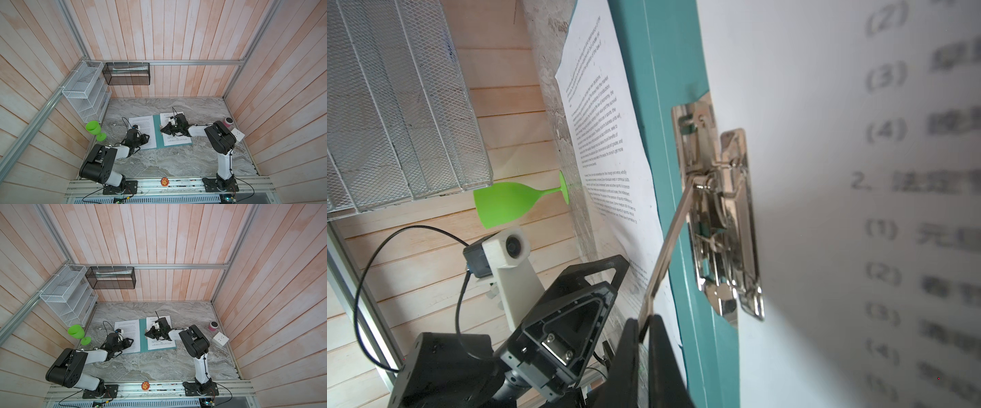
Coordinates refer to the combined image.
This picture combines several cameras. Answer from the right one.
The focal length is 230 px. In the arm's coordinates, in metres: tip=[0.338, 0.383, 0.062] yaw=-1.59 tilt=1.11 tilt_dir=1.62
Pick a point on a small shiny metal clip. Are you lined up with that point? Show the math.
Small shiny metal clip: at (719, 219)
Spot straight below the gripper: (704, 293)
Offset right in the picture: about -0.001 m
Offset up in the picture: about 0.040 m
Picture right, in the arm's axes = (cos(yaw), sin(yaw)) = (cos(-1.59), sin(-1.59)) = (-0.019, -1.000)
Picture up, in the arm's axes = (-sin(yaw), cos(yaw)) = (1.000, -0.019)
Move = offset right * picture right + offset up * picture up = -0.001 * (-0.019, -1.000) + 0.040 * (1.000, -0.019) = (0.040, 0.000) m
New position = tip + move = (0.338, 0.383) + (0.040, 0.000) = (0.378, 0.383) m
Length of the move = sqrt(0.040^2 + 0.000^2) = 0.040 m
Lined up (within 0.02 m)? 0.040 >= 0.02, so no
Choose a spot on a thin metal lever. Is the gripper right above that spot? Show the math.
Thin metal lever: at (670, 244)
Spot straight below the gripper: (704, 293)
Offset right in the picture: about -0.009 m
Offset up in the picture: about 0.030 m
Picture right, in the arm's axes = (cos(yaw), sin(yaw)) = (cos(-1.59), sin(-1.59)) = (-0.019, -1.000)
Picture up, in the arm's axes = (-sin(yaw), cos(yaw)) = (1.000, -0.019)
Move = offset right * picture right + offset up * picture up = -0.009 * (-0.019, -1.000) + 0.030 * (1.000, -0.019) = (0.030, 0.008) m
New position = tip + move = (0.338, 0.383) + (0.030, 0.008) = (0.368, 0.391) m
Length of the move = sqrt(0.030^2 + 0.008^2) = 0.031 m
Lined up (within 0.02 m)? 0.031 >= 0.02, so no
